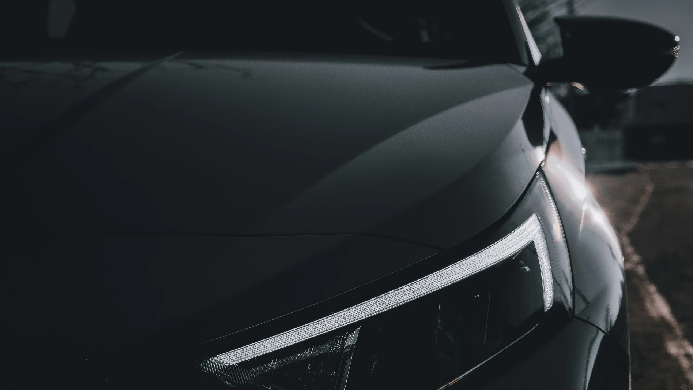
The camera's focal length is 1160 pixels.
> Is the car hood nearer the camera than the mirror housing, or is it the reverse?
The car hood.
> Is the headlight lens nearer the camera than point column 285, row 127, or is it the reverse?
The headlight lens.
> Is point column 554, row 275 nearer the camera than point column 1, row 326, or is it the reverse?
Point column 1, row 326.
> Estimate how far from the lens point column 393, row 198 is. A rough figure will do.
~1.6 metres.
> Distance, the car hood located at column 265, row 148 to the headlight lens located at column 416, row 325? A rough figure will do.
~0.4 metres.
> Find the distance between point column 285, row 127 and the mirror housing located at column 609, row 54. A rough figure will do.
~1.0 metres.
> If you measured straight from point column 554, row 275 to point column 393, row 198 with a ruler, what would you get? A rough figure will do.
~0.3 metres.
